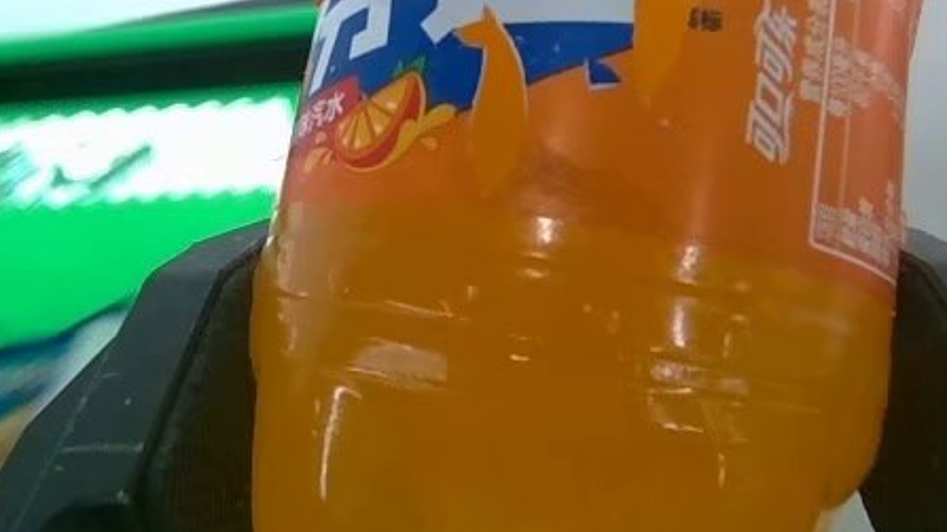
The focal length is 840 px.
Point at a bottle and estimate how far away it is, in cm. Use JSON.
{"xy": [577, 274], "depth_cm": 6.2}
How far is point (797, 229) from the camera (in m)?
0.066
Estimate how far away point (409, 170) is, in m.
0.067
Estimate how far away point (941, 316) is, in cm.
7.2
